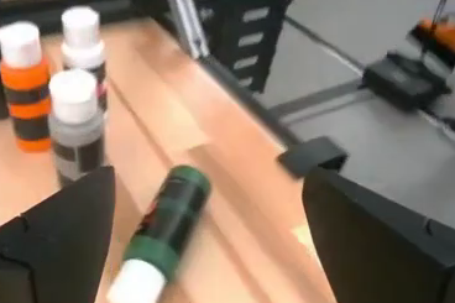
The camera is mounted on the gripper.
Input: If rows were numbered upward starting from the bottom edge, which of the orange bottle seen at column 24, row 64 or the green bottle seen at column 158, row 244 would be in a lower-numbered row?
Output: The green bottle
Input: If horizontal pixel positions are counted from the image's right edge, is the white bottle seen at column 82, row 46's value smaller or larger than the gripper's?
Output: Larger
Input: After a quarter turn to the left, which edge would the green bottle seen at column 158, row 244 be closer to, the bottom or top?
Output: Bottom
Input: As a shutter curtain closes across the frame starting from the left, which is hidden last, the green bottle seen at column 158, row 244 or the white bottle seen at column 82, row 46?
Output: The green bottle
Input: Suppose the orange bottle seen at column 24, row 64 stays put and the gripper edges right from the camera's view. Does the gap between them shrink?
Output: No
